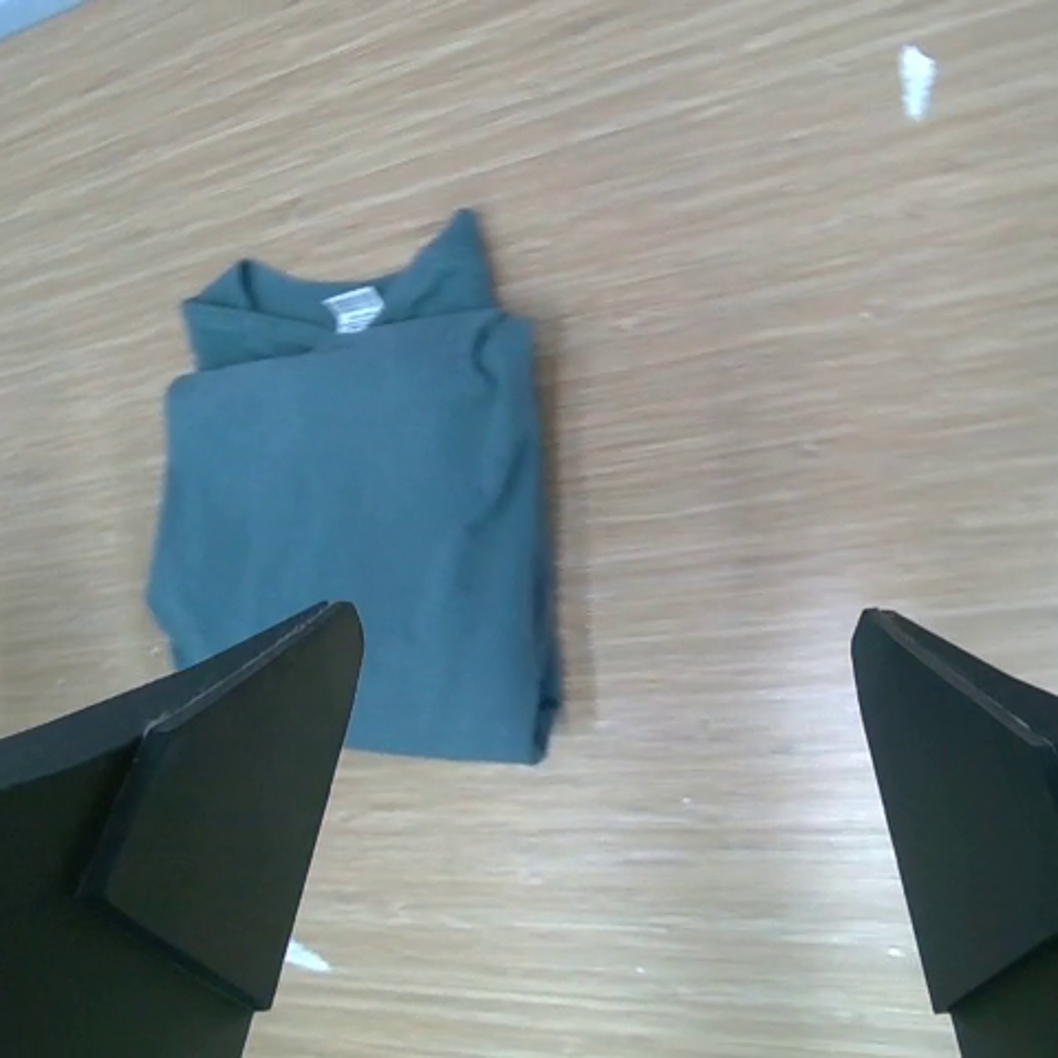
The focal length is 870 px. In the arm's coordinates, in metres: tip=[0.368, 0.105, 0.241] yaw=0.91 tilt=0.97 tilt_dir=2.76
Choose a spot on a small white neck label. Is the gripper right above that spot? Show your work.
Small white neck label: at (353, 305)
Going straight down, the gripper lands at: (813, 594)
Gap right in the image ≈ -0.220 m
Gap up in the image ≈ 0.140 m
Image right, in the arm's axes = (cos(yaw), sin(yaw)) = (cos(0.91), sin(0.91)) = (0.614, 0.790)
Image up, in the arm's axes = (-sin(yaw), cos(yaw)) = (-0.790, 0.614)
Move = gap right × image right + gap up × image up = -0.220 × (0.614, 0.790) + 0.140 × (-0.790, 0.614) = (-0.246, -0.088) m
New position = tip + move = (0.368, 0.105) + (-0.246, -0.088) = (0.122, 0.017) m
Distance to move = √((-0.246)² + (-0.088)²) = 0.261 m
Lined up (within 0.02 m)? 0.261 ≥ 0.02, so no
